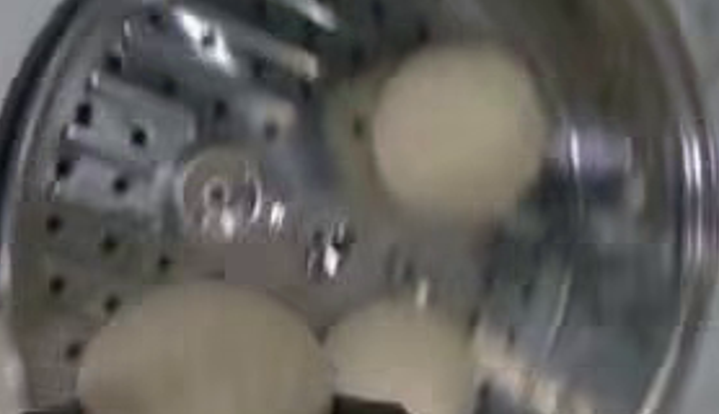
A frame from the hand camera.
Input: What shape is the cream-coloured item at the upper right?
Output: Round, like a ball
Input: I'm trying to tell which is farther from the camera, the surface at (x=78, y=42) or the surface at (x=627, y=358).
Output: surface at (x=627, y=358)
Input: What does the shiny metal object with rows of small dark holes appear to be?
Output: It appears to be a metal steamer.
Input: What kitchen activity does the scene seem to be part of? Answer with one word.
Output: Cooking
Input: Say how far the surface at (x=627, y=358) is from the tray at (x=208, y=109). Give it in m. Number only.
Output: 0.214
